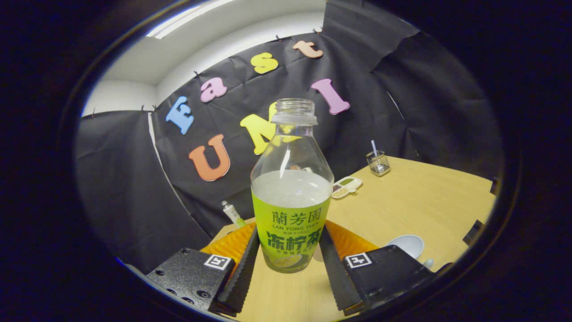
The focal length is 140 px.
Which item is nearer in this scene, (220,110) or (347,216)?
(347,216)

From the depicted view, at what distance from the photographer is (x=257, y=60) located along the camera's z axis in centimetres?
77.6

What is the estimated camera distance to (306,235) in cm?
9.0

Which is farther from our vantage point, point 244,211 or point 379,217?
point 244,211

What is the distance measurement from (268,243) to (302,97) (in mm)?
909

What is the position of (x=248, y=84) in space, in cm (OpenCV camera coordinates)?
(-28.4, -61.7, 80.6)

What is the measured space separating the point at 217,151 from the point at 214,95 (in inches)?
19.10

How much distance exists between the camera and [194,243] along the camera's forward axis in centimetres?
64.7

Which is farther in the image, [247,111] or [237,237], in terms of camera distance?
[247,111]

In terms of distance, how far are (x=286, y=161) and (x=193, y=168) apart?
3.247ft

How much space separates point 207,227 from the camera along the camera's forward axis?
0.82 meters

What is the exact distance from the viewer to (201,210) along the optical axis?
825mm

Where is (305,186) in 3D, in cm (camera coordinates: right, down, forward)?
(0.9, 1.5, 8.5)

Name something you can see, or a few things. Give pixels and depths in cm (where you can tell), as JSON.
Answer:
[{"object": "straw", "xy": [374, 146]}, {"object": "white cup", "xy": [409, 244]}, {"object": "wooden table", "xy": [402, 210], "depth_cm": 28.2}, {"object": "clear plastic bottle", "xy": [291, 196]}, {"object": "small tube", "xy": [233, 214], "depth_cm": 59.9}]

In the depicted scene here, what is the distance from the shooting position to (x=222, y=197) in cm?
82.8

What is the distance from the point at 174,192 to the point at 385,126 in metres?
1.56

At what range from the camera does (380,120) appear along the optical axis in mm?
785

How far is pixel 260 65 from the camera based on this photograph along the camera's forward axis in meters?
0.79
